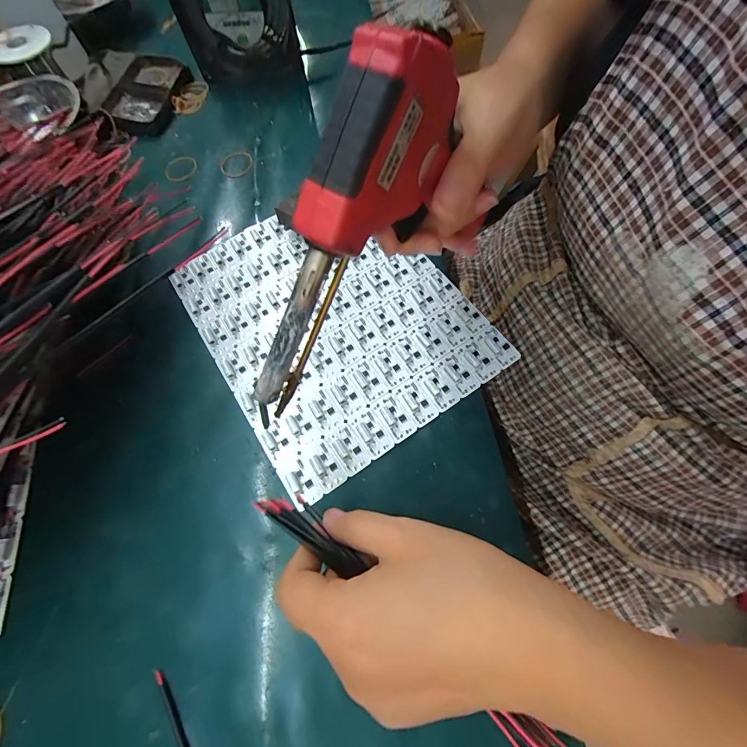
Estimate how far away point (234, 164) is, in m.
0.37
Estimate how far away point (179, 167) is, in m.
0.37
